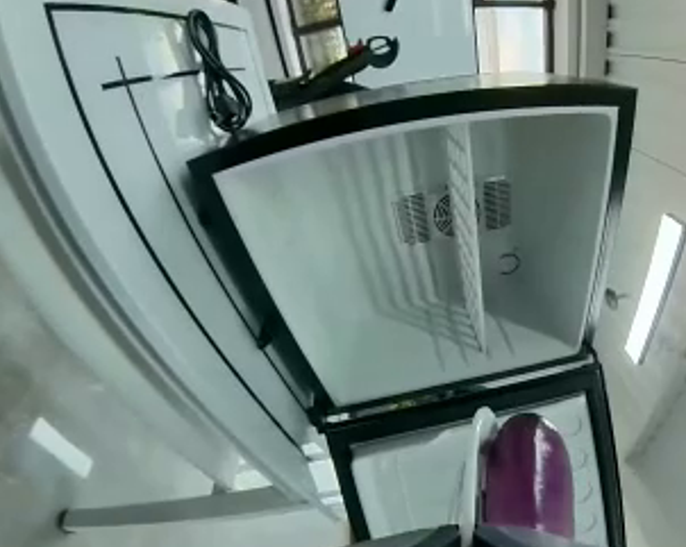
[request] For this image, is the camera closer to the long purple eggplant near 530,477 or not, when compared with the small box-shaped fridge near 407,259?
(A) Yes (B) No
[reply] A
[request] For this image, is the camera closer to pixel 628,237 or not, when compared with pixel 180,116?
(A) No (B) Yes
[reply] A
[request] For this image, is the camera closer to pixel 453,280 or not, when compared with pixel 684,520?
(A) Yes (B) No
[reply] A
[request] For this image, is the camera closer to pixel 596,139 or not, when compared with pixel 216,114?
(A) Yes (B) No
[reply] A
